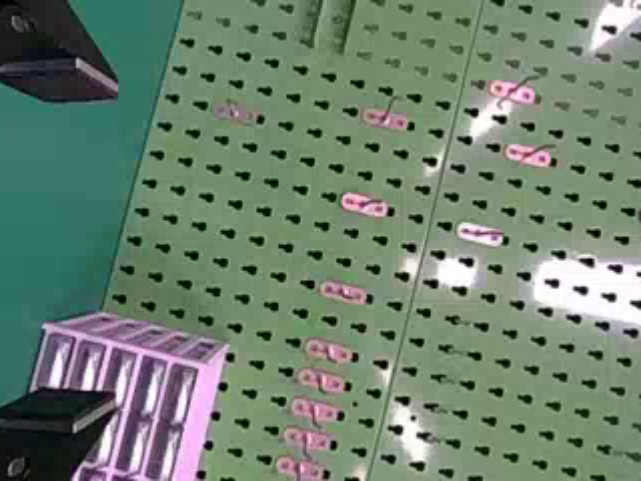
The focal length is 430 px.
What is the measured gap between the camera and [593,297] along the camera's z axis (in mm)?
724

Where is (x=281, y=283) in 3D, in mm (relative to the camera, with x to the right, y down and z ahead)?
(-65, 72, 718)

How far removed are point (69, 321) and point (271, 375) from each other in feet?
1.03

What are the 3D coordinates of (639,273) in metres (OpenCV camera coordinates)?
(0.552, 0.057, 0.744)

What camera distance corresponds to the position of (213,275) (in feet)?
2.35

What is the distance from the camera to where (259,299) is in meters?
0.72

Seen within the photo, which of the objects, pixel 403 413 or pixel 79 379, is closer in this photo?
pixel 79 379

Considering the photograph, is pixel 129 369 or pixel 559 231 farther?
pixel 559 231

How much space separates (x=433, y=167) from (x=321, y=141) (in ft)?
0.66

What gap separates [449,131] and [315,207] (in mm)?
260

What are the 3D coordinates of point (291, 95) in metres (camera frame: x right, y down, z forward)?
(-0.049, -0.246, 0.732)

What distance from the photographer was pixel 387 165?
727mm

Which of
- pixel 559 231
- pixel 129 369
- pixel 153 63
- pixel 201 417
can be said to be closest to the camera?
pixel 129 369

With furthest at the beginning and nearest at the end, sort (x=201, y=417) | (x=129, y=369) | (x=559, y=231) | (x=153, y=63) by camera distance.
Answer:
(x=559, y=231)
(x=153, y=63)
(x=201, y=417)
(x=129, y=369)

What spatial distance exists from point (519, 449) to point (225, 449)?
48.8 centimetres

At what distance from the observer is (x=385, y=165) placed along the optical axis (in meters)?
0.73

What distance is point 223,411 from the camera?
70.9cm

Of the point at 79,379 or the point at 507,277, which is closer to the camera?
the point at 79,379

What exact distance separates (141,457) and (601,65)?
0.94 m

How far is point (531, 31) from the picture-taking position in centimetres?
74.1

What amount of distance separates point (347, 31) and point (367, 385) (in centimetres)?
59.8

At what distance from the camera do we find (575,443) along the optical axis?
73.1cm

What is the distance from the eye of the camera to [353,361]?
740mm
